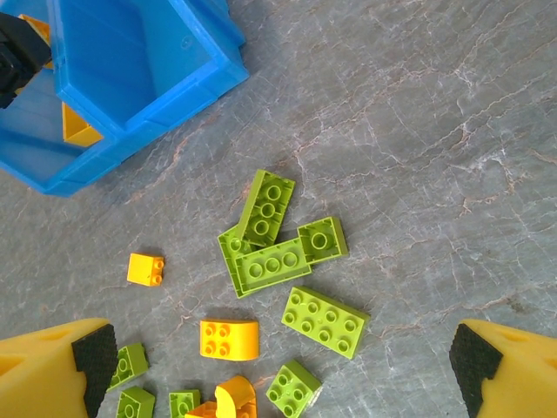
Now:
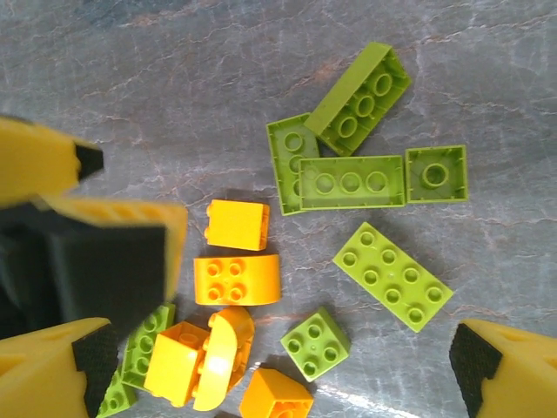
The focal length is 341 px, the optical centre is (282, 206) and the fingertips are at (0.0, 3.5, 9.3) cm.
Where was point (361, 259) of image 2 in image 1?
[298, 315]
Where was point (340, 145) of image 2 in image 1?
[265, 238]
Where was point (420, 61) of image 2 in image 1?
[301, 162]
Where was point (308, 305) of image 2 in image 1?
[284, 361]
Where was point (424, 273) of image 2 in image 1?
[339, 312]
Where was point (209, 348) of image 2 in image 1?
[218, 416]
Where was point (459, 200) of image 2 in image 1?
[338, 255]
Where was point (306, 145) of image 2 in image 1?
[244, 245]
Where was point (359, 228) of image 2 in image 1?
[289, 293]
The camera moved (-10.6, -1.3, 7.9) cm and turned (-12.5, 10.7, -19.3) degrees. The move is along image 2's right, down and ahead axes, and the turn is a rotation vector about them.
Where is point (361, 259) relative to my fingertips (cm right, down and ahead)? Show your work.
Match in image 1: (298, 315)
Lens distortion: small
With the camera's turn undone = (298, 315) rotated by (12.5, -10.7, 19.3) degrees = (212, 228)
Disparity in x = 212 − 361 = -149 px
Pixels from centre = 212 − 282 = -70 px
Depth = (focal length × move right − pixels from centre × move ahead) / disparity = (341 × (-10.6) − (-70) × 7.9) / (-149) = (-3614.6 − (-553)) / (-149) = -3061.6 / (-149) = 20.5 cm
Right of the camera = (x − centre x) × depth / focal length = (361 − 282) × 20.5 / 341 = 4.7 cm
Down from the camera = (y − centre y) × depth / focal length = (259 − 206) × 20.5 / 341 = 3.2 cm
From the fingertips = (right, down, depth) − fingertips = (4.7, 3.2, 20.5) − (0.0, 3.5, 9.3) = (4.7, -0.3, 11.2) cm
Would closing now pinch that exact spot? no
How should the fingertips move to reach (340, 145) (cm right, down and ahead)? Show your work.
Match in image 1: (265, 238)
Lens distortion: small
With the camera's turn undone = (265, 238) rotated by (12.5, -10.7, 19.3) degrees = (203, 146)
Disparity in x = 203 − 340 = -137 px
Pixels from centre = 203 − 282 = -79 px
Depth = (focal length × move right − pixels from centre × move ahead) / disparity = (341 × (-10.6) − (-79) × 7.9) / (-137) = (-3614.6 − (-624.1)) / (-137) = -2990.5 / (-137) = 21.8 cm
Right of the camera = (x − centre x) × depth / focal length = (340 − 282) × 21.8 / 341 = 3.7 cm
Down from the camera = (y − centre y) × depth / focal length = (145 − 206) × 21.8 / 341 = -3.9 cm
From the fingertips = (right, down, depth) − fingertips = (3.7, -3.9, 21.8) − (0.0, 3.5, 9.3) = (3.7, -7.4, 12.5) cm
Would closing now pinch that exact spot? no
